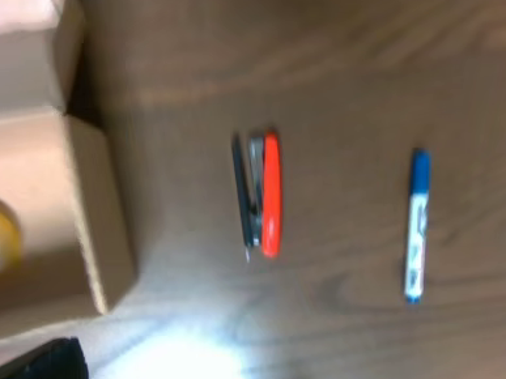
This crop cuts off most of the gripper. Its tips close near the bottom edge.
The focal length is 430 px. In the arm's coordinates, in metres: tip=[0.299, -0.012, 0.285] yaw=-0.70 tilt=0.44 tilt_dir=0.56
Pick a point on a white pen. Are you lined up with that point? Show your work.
White pen: pixel (421, 162)
Spot straight below the gripper: (244, 249)
Gap right in the image ≈ 0.162 m
Gap up in the image ≈ 0.080 m
Image right, in the arm's axes = (cos(yaw), sin(yaw)) = (cos(-0.70), sin(-0.70)) = (0.765, -0.644)
Image up, in the arm's axes = (-sin(yaw), cos(yaw)) = (0.644, 0.765)
Move = gap right × image right + gap up × image up = 0.162 × (0.765, -0.644) + 0.080 × (0.644, 0.765) = (0.175, -0.043) m
Target = tip + move = (0.299, -0.012) + (0.175, -0.043) = (0.474, -0.055) m
Length of the move = √(0.175² + (-0.043)²) = 0.180 m
Lined up (within 0.02 m)? 0.180 ≥ 0.02, so no
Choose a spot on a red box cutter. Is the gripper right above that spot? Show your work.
Red box cutter: pixel (259, 208)
Spot straight below the gripper: (244, 249)
Gap right in the image ≈ 0.012 m
Gap up in the image ≈ 0.037 m
Image right, in the arm's axes = (cos(yaw), sin(yaw)) = (cos(-0.70), sin(-0.70)) = (0.765, -0.644)
Image up, in the arm's axes = (-sin(yaw), cos(yaw)) = (0.644, 0.765)
Move = gap right × image right + gap up × image up = 0.012 × (0.765, -0.644) + 0.037 × (0.644, 0.765) = (0.033, 0.021) m
Target = tip + move = (0.299, -0.012) + (0.033, 0.021) = (0.332, 0.009) m
Length of the move = √(0.033² + 0.021²) = 0.039 m
Lined up (within 0.02 m)? 0.039 ≥ 0.02, so no
